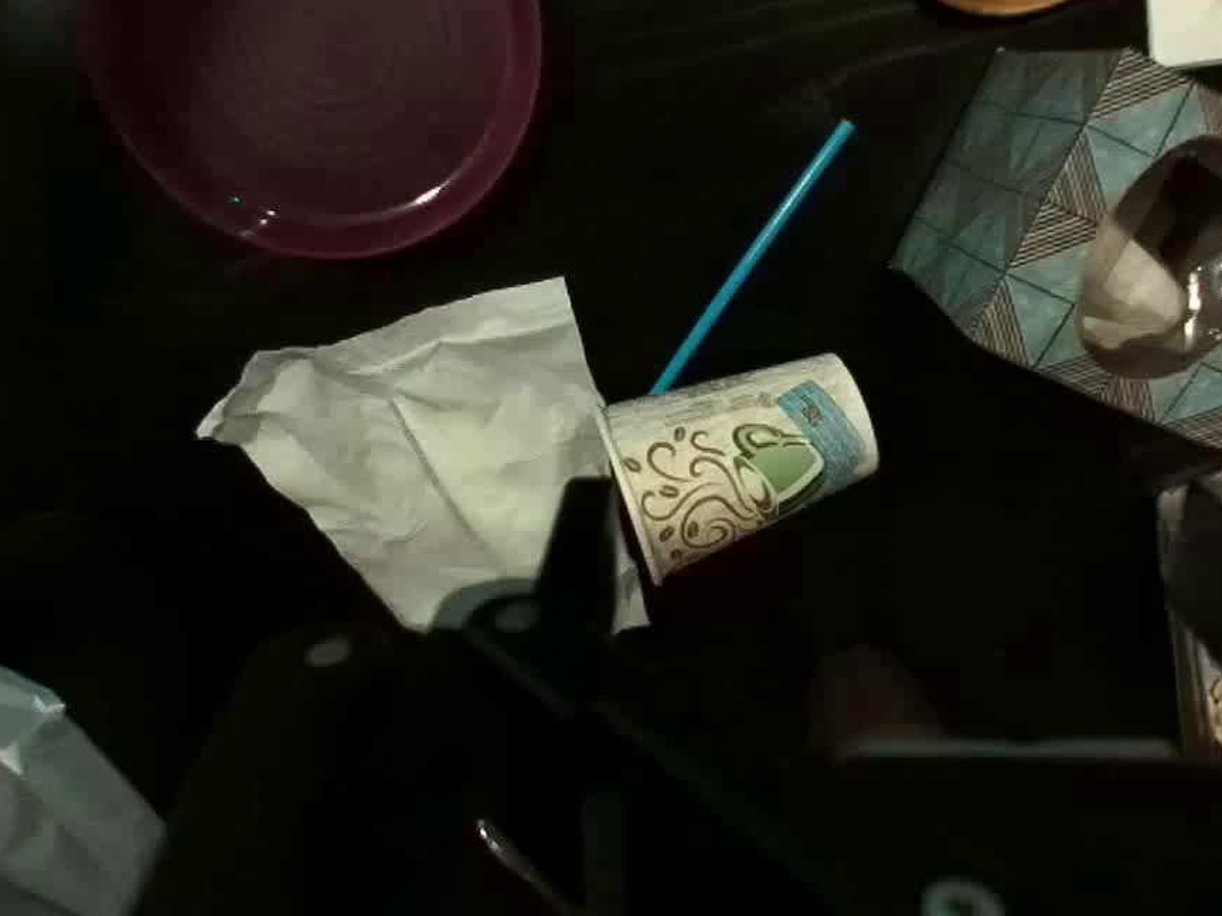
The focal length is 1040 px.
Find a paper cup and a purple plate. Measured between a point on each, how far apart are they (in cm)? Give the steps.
Paper cup: pixel (741, 446), depth ~ 44.5 cm
Purple plate: pixel (313, 36), depth ~ 44.4 cm
Difference in the image plane ~ 25.3 cm
Depth difference = 44.5 - 44.4 = 0.1 cm
Straight-line distance = sqrt(difference in the image plane**2 + depth difference**2) = sqrt(25.3**2 + 0.1**2) = 25.3 cm
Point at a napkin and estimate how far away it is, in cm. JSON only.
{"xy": [421, 425], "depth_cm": 49.4}
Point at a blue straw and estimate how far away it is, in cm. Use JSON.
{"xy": [841, 132], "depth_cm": 47.1}
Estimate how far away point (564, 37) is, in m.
0.454
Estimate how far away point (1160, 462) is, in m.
0.539
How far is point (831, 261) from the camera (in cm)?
49.3
